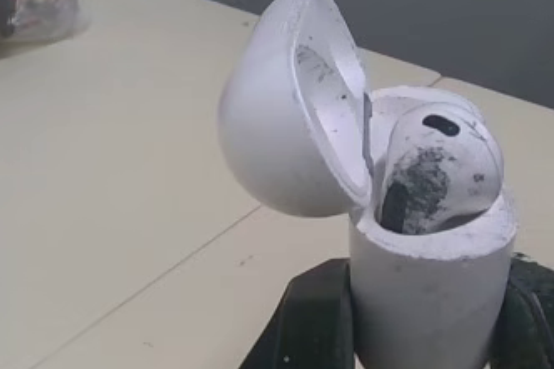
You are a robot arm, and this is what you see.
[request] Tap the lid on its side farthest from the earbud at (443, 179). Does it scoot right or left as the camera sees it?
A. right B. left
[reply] A. right
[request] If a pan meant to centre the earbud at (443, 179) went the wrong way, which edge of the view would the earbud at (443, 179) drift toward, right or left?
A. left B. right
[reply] B. right
